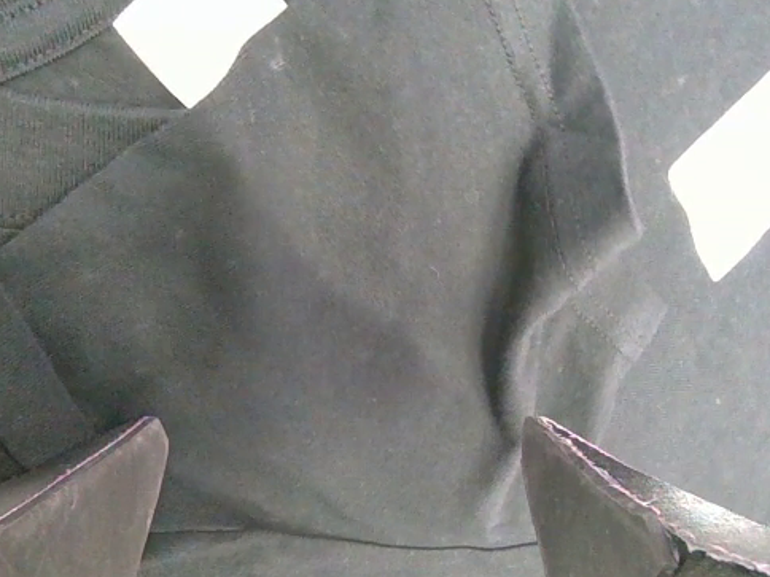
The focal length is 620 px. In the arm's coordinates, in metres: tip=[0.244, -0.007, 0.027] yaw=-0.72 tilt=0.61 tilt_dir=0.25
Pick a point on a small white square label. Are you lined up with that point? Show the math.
Small white square label: at (188, 27)
Where the gripper would land, going straight down: (322, 407)
Gap right in the image: about -0.026 m
Gap up in the image: about 0.087 m
Image right, in the arm's axes = (cos(yaw), sin(yaw)) = (cos(-0.72), sin(-0.72)) = (0.752, -0.659)
Image up, in the arm's axes = (-sin(yaw), cos(yaw)) = (0.659, 0.752)
Move = gap right * image right + gap up * image up = -0.026 * (0.752, -0.659) + 0.087 * (0.659, 0.752) = (0.038, 0.083) m
Goal = tip + move = (0.244, -0.007) + (0.038, 0.083) = (0.282, 0.076) m
Length of the move = sqrt(0.038^2 + 0.083^2) = 0.091 m
Lined up (within 0.02 m)? 0.091 >= 0.02, so no
